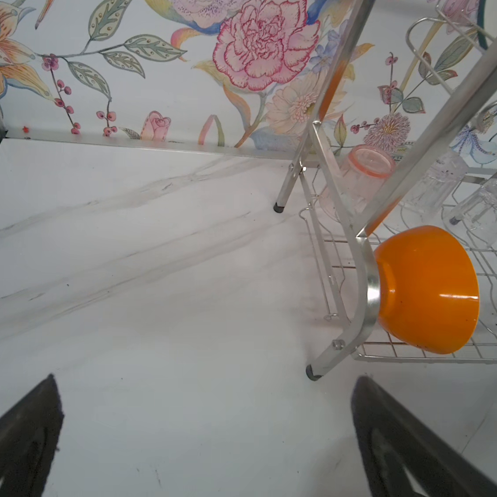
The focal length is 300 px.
what's the side-to-side gap from the fingers to the orange bowl at pixel (427, 274)
[inches]
=> 7.6 to the right
What is the depth value of the orange bowl at pixel (427, 274)? [inches]
=> 10.1
